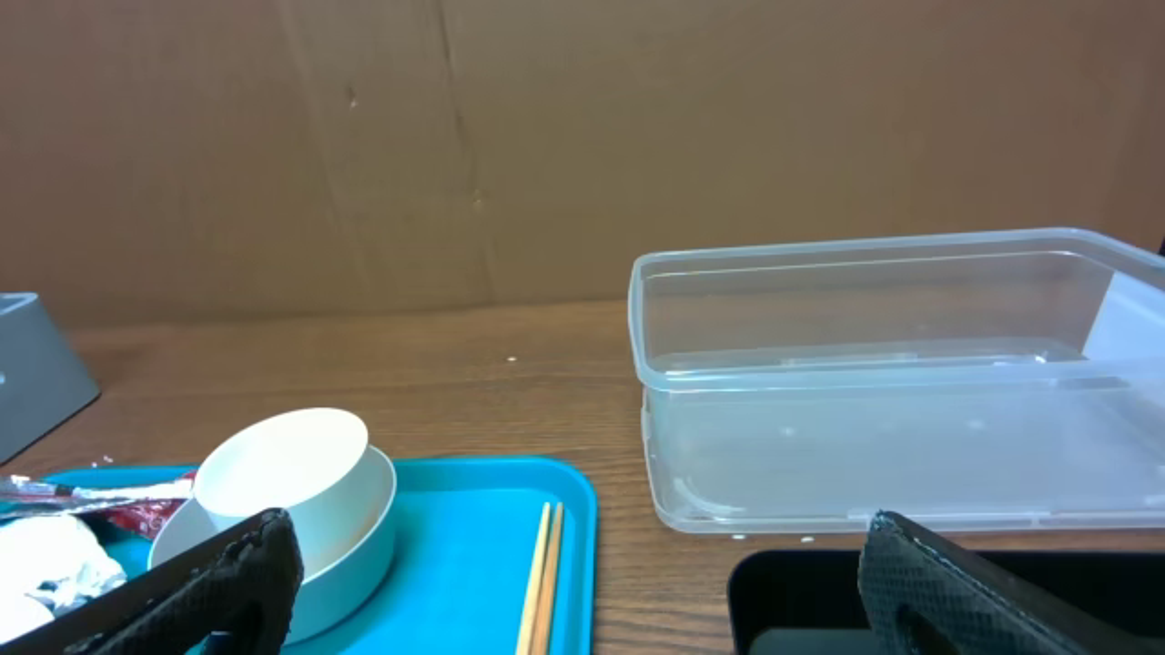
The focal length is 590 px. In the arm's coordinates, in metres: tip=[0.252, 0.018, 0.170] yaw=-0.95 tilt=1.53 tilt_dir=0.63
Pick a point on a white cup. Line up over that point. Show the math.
White cup: at (293, 464)
Going straight down, the gripper lands: below the image
Gap right in the image: about -0.150 m
Gap up in the image: about 0.156 m
Image right, in the arm's axes = (cos(yaw), sin(yaw)) = (cos(-0.95), sin(-0.95)) = (0.582, -0.813)
Image up, in the arm's axes = (-sin(yaw), cos(yaw)) = (0.813, 0.582)
Move = gap right * image right + gap up * image up = -0.150 * (0.582, -0.813) + 0.156 * (0.813, 0.582) = (0.040, 0.213) m
Target = tip + move = (0.252, 0.018) + (0.040, 0.213) = (0.292, 0.231) m
Distance to move = sqrt(0.040^2 + 0.213^2) = 0.217 m
Lined up before the move (within 0.02 m)? 0.217 >= 0.02, so no
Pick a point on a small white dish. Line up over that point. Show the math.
Small white dish: at (337, 588)
Going straight down, the gripper lands: below the image
Gap right in the image: about -0.132 m
Gap up in the image: about 0.126 m
Image right, in the arm's axes = (cos(yaw), sin(yaw)) = (cos(-0.95), sin(-0.95)) = (0.582, -0.813)
Image up, in the arm's axes = (-sin(yaw), cos(yaw)) = (0.813, 0.582)
Move = gap right * image right + gap up * image up = -0.132 * (0.582, -0.813) + 0.126 * (0.813, 0.582) = (0.026, 0.181) m
Target = tip + move = (0.252, 0.018) + (0.026, 0.181) = (0.278, 0.199) m
Distance to move = sqrt(0.026^2 + 0.181^2) = 0.183 m
Lined up before the move (within 0.02 m)? 0.183 >= 0.02, so no
